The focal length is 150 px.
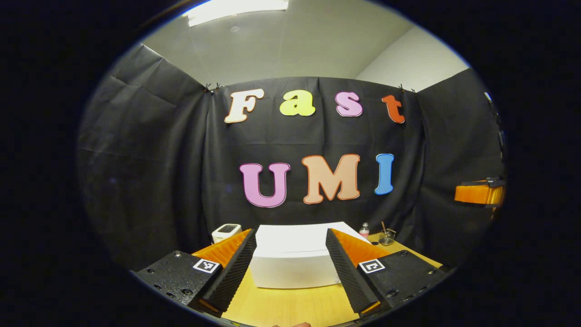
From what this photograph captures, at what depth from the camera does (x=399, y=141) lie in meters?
0.773

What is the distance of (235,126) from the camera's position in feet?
2.940

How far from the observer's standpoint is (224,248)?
0.096m

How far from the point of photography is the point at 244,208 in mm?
847

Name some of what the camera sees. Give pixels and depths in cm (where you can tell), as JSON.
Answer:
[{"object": "stick", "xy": [383, 226], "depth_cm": 66.7}, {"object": "little bottle", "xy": [364, 229], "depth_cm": 70.3}, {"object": "wooden table", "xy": [290, 306]}, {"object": "white microwave", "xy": [295, 265], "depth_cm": 34.2}]

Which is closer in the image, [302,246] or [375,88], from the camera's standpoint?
[302,246]

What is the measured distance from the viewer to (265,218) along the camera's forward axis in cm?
82.0

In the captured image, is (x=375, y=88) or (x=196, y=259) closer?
(x=196, y=259)

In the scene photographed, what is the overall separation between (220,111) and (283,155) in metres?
0.628

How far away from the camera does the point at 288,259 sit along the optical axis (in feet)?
1.122

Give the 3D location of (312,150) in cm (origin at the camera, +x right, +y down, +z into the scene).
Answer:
(13.3, -10.1, 80.4)

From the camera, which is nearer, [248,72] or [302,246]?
[302,246]

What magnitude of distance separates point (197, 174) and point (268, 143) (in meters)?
0.532

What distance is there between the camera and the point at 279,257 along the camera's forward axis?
0.343m

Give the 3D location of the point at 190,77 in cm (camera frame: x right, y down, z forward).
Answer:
(-69.0, -70.6, 65.7)

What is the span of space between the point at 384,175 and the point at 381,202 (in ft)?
0.642

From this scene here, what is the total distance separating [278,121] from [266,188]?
1.548 feet

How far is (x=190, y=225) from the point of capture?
668 mm
